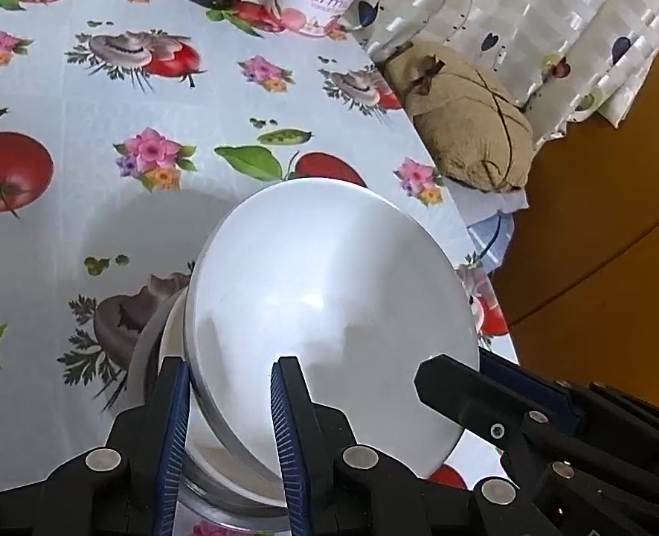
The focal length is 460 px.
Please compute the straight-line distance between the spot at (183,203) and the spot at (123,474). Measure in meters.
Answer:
0.232 m.
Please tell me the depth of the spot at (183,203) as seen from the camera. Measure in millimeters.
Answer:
280 mm.
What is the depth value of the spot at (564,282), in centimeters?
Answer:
97.0 cm.
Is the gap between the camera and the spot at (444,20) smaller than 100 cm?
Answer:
Yes.
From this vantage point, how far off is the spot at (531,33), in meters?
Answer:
0.776 m.
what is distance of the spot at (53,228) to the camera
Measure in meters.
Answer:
0.225 m.
